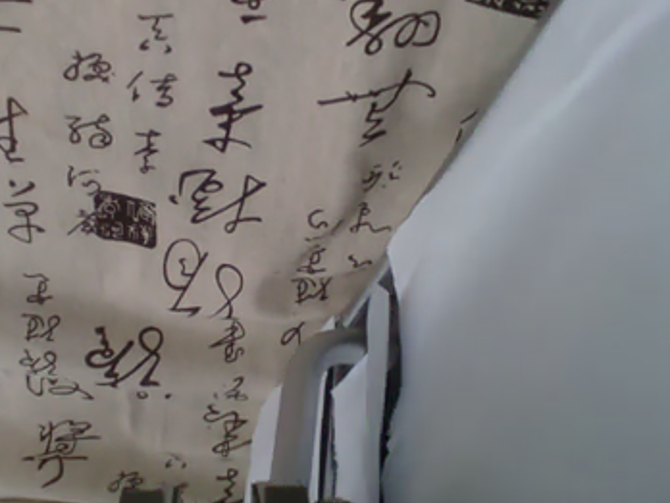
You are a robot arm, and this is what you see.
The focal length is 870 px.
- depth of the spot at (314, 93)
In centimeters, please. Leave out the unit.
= 32.5
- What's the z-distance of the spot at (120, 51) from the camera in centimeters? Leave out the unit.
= 32.3
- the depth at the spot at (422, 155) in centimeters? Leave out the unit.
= 34.5
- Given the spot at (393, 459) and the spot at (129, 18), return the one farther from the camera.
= spot at (129, 18)
